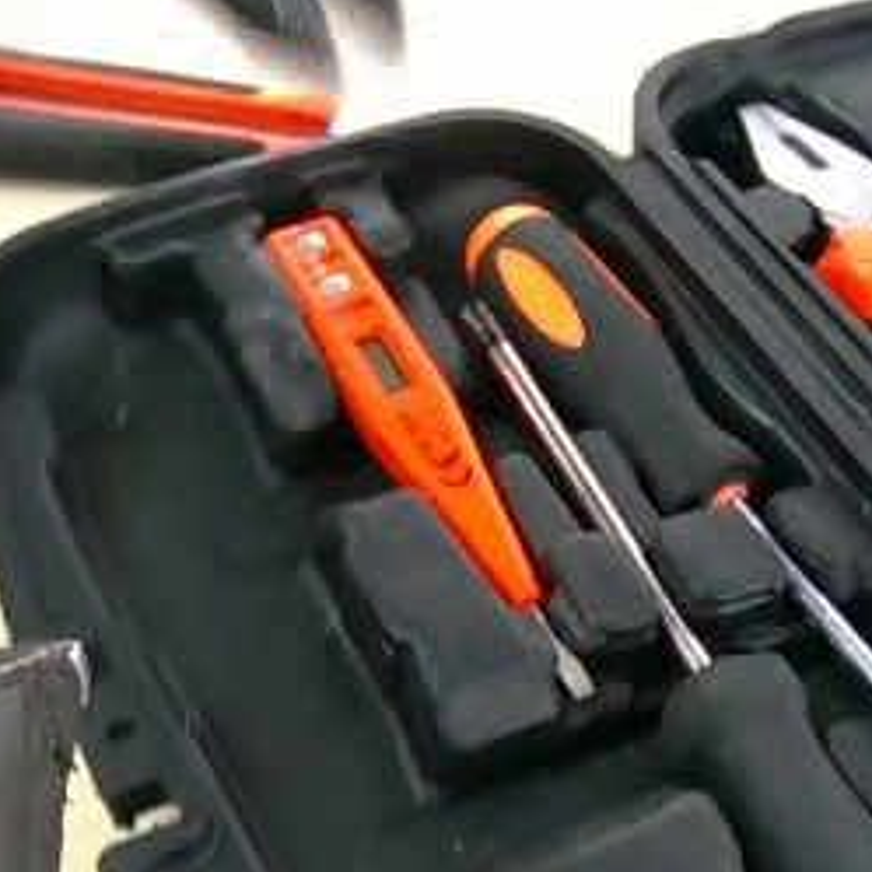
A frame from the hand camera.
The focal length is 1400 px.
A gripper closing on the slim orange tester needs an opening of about 1.9 centimeters.
